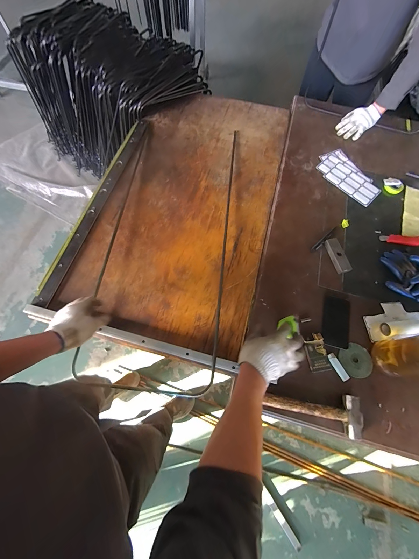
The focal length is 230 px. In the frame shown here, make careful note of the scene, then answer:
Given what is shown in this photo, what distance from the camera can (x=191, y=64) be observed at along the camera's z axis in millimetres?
987

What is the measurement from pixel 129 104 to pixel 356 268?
1125 mm

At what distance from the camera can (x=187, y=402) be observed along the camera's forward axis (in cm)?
123.4

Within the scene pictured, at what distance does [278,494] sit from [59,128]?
2.733 m

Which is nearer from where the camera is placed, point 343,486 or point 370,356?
point 370,356

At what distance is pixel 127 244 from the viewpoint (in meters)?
0.775

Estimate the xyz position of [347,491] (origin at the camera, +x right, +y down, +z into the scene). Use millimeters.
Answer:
(705, 1081, 1158)

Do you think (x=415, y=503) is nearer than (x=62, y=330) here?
No

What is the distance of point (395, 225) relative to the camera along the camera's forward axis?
0.847m

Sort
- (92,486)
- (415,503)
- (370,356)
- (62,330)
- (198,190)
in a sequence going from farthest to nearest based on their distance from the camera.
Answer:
(415,503), (198,190), (370,356), (62,330), (92,486)

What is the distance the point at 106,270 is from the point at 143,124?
0.694 meters

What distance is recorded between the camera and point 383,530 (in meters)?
1.107

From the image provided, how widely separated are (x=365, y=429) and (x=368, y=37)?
1479 millimetres

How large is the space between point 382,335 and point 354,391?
0.631 feet

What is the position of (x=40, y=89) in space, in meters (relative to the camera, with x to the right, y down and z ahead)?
(-1.089, -1.219, 1.457)

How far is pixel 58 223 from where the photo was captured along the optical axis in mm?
1687

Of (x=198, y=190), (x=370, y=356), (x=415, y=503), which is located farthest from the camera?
(x=415, y=503)

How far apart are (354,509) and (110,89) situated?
2309mm

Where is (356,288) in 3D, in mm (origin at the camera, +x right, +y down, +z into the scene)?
(486, 28, 750)

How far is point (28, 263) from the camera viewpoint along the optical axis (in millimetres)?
1582

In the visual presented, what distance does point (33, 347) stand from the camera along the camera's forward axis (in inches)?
16.85

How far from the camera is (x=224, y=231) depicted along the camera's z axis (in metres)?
0.809

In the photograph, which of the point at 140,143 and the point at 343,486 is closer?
the point at 140,143
